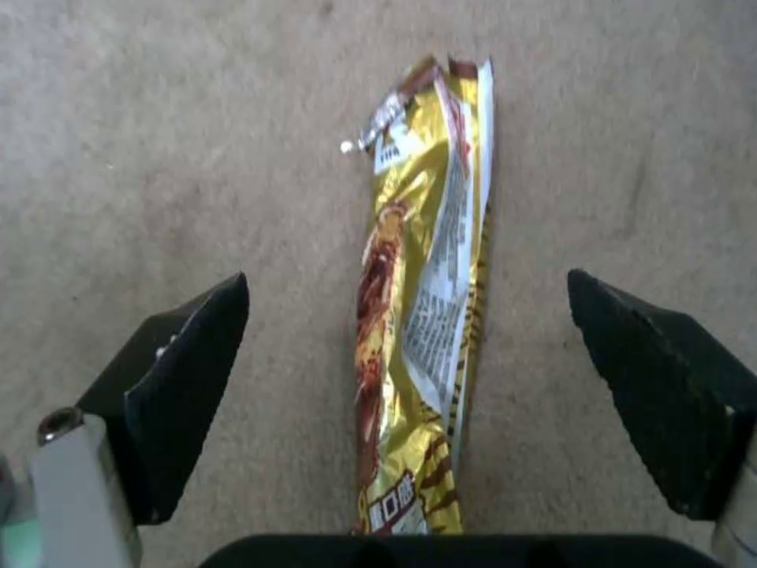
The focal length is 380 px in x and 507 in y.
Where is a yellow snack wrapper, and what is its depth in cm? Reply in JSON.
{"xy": [413, 315], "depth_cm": 13.8}
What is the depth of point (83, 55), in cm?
23.2
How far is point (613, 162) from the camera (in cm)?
18.4
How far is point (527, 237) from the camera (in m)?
0.175
